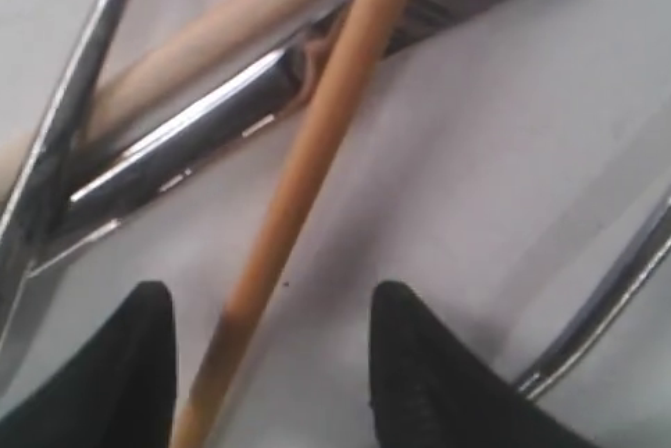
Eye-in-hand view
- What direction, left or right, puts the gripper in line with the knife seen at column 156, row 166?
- Left, I think.
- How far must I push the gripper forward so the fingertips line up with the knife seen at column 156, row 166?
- Something like 2.4 cm.
